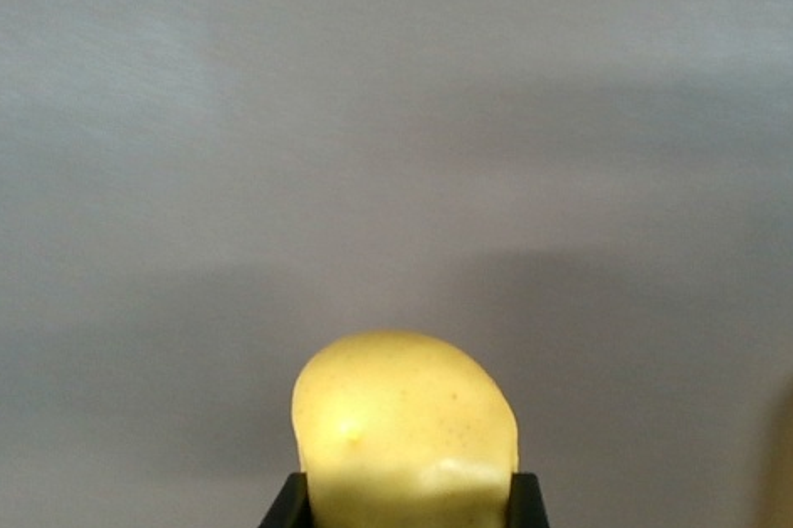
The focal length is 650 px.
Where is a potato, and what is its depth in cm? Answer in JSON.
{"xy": [405, 426], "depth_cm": 13.1}
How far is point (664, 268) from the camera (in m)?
0.264
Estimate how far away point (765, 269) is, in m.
0.267
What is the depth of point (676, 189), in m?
0.256
